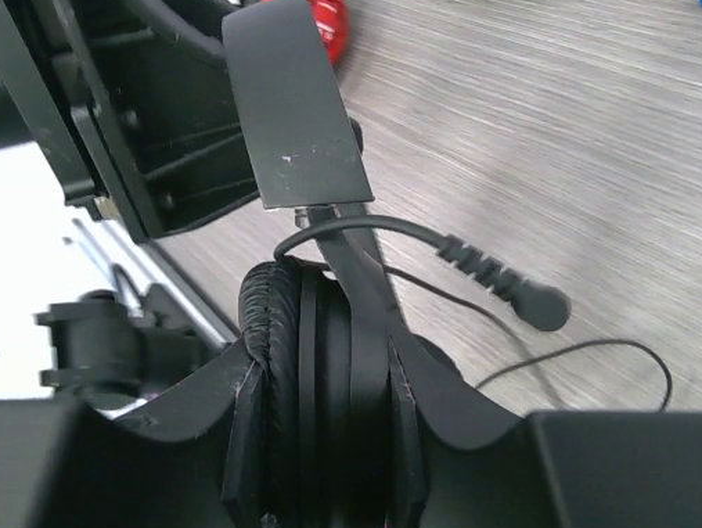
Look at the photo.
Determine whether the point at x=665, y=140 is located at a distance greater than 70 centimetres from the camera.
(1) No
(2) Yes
1
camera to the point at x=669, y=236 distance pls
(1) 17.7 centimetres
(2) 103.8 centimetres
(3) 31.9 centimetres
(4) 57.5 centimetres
3
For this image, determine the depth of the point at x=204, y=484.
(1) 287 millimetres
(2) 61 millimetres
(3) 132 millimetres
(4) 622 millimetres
2
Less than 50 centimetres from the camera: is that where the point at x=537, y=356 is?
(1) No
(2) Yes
2
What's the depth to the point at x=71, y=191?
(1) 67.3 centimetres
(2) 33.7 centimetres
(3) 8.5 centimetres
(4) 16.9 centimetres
4
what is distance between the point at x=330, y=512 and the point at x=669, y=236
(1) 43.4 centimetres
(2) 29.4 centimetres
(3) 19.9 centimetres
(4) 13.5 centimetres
2
